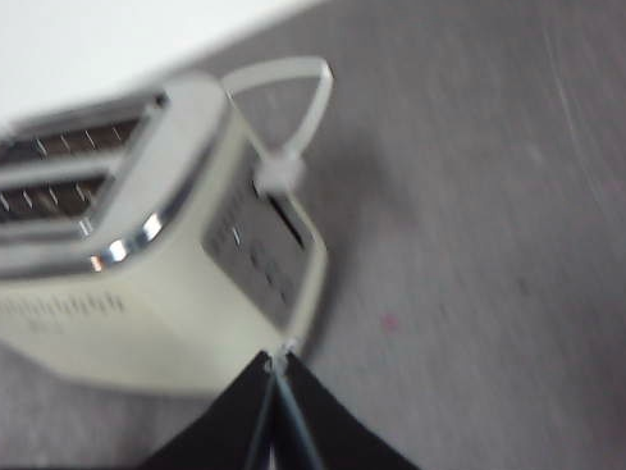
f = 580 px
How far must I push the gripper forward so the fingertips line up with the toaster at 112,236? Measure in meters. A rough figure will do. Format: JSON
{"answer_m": 0.15}
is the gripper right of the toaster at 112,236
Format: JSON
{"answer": true}
